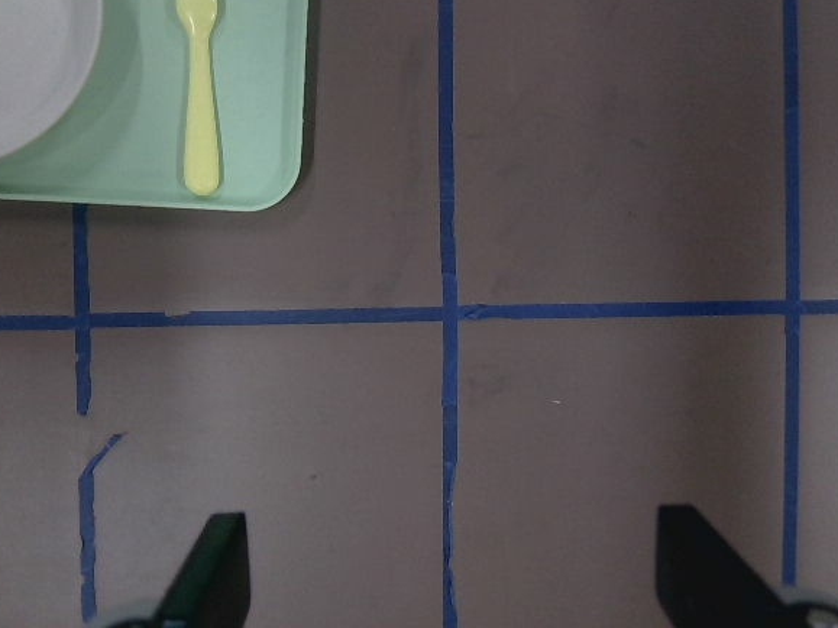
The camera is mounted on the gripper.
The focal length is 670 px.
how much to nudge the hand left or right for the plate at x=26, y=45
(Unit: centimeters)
Left 25.6cm
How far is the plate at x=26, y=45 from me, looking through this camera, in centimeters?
Approximately 43.4cm
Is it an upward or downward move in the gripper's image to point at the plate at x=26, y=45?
Up
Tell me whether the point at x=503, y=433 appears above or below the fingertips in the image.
Above
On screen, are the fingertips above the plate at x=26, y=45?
No
